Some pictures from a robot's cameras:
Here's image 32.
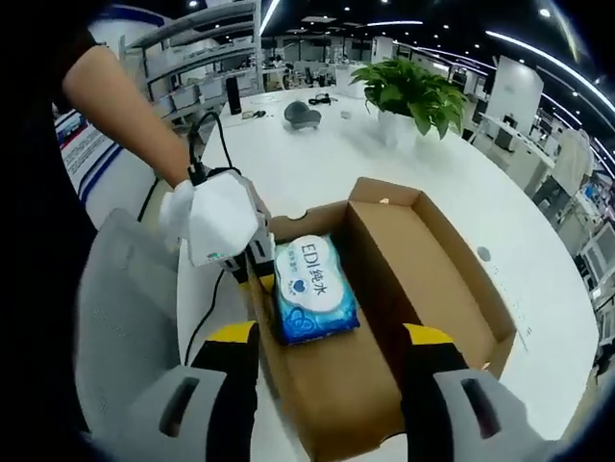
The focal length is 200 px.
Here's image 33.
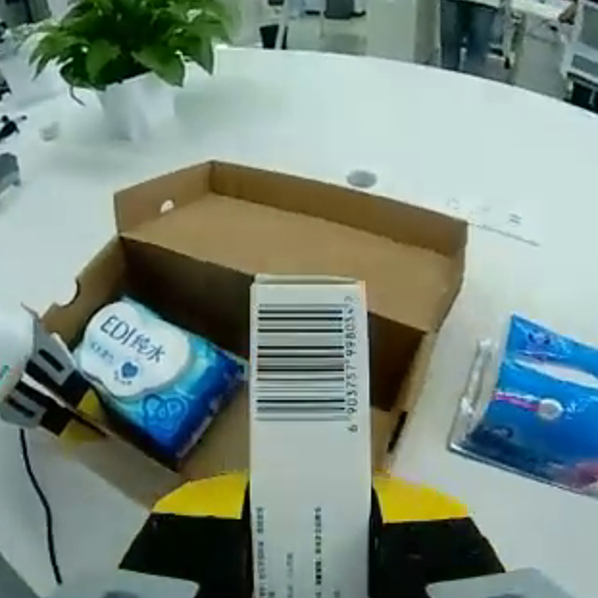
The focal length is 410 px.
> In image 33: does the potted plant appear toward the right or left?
left
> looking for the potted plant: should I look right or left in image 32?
right
